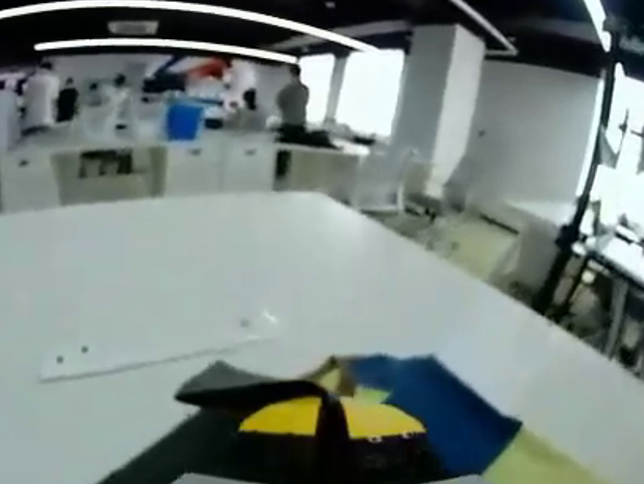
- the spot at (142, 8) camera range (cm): 382
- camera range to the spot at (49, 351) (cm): 27
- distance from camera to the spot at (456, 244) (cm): 340
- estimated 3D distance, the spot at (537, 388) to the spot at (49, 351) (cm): 59
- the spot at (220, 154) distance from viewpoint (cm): 212
